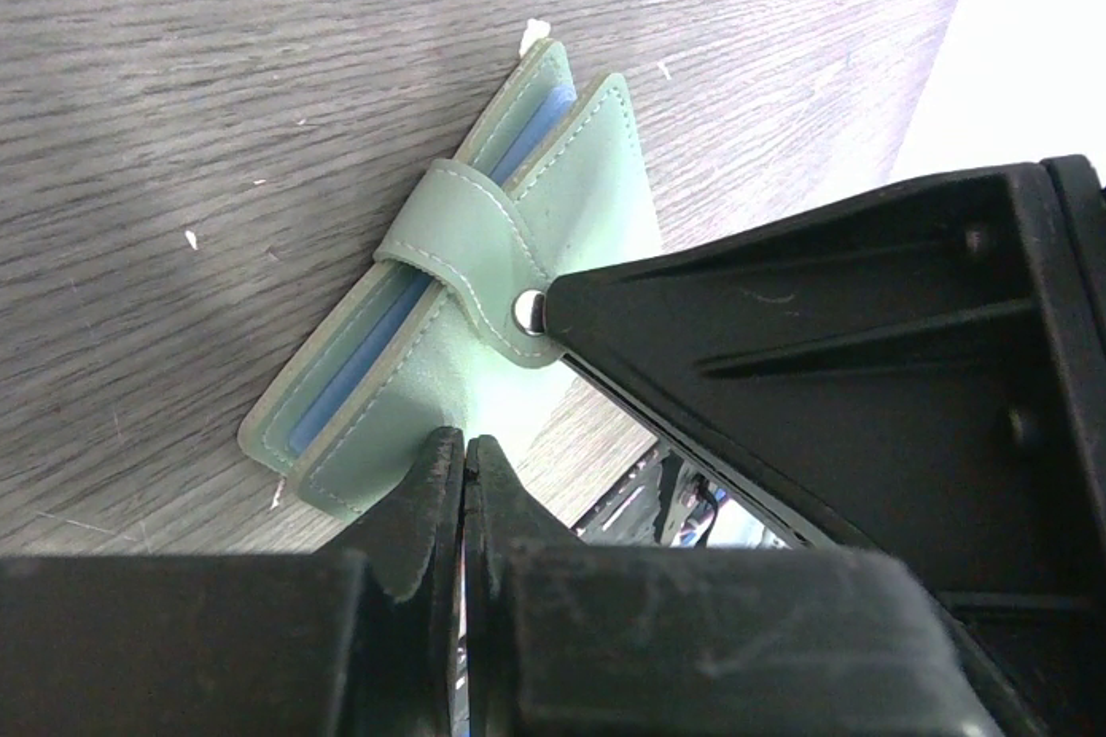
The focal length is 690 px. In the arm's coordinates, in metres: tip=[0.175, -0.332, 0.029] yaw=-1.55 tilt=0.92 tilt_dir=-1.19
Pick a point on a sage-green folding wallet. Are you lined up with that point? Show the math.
Sage-green folding wallet: pixel (468, 374)
Where the gripper would land if it went straight down: (403, 411)
Gap right in the image ≈ 0.001 m
Gap up in the image ≈ 0.017 m
Image right, in the arm's axes = (cos(yaw), sin(yaw)) = (cos(-1.55), sin(-1.55)) = (0.021, -1.000)
Image up, in the arm's axes = (-sin(yaw), cos(yaw)) = (1.000, 0.021)
Move = gap right × image right + gap up × image up = 0.001 × (0.021, -1.000) + 0.017 × (1.000, 0.021) = (0.017, -0.001) m
New position = tip + move = (0.175, -0.332) + (0.017, -0.001) = (0.192, -0.333) m
Distance to move = √(0.017² + (-0.001)²) = 0.017 m
Lined up (within 0.02 m)? 0.017 < 0.02, so yes
